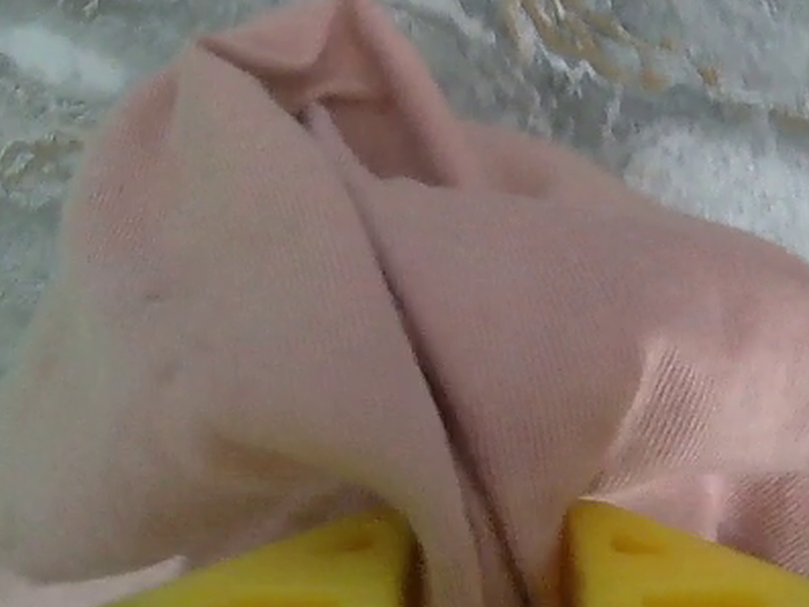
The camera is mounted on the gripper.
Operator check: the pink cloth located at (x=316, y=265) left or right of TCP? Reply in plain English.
To center on the pink cloth located at (x=316, y=265), the arm must translate left.

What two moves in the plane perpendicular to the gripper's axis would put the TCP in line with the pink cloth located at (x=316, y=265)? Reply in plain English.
The alignment correction needed for the pink cloth located at (x=316, y=265) in the gripper frame is 2.2 cm to the left and 2.6 cm up.

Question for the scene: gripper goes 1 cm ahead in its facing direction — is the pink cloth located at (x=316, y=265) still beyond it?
yes

